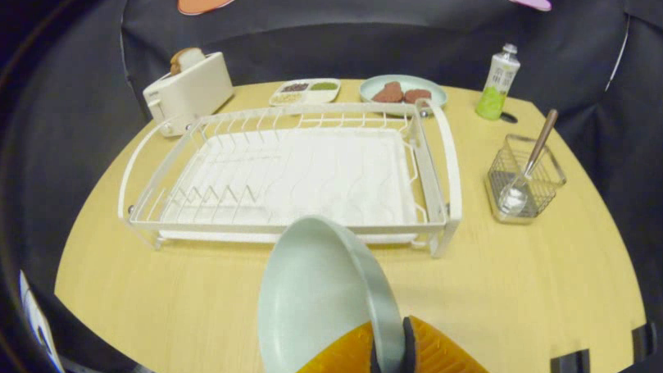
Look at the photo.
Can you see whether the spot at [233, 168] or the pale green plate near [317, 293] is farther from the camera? the spot at [233, 168]
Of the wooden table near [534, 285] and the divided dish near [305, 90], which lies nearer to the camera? the wooden table
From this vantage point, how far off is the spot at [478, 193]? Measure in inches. ~13.1 inches
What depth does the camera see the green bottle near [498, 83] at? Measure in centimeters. ~41.1 centimeters
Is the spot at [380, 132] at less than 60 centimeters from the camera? yes
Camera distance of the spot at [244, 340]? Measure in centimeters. ~21.5 centimeters
